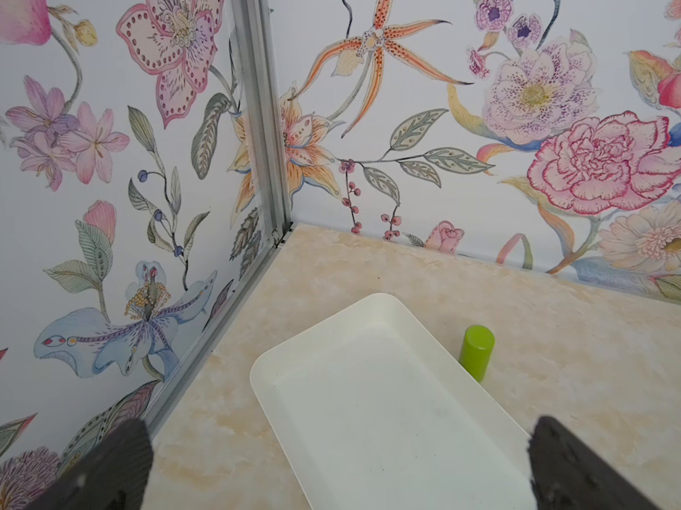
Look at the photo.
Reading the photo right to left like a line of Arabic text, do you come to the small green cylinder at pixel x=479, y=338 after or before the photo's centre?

Before

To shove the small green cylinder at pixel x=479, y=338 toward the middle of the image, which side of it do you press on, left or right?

Right

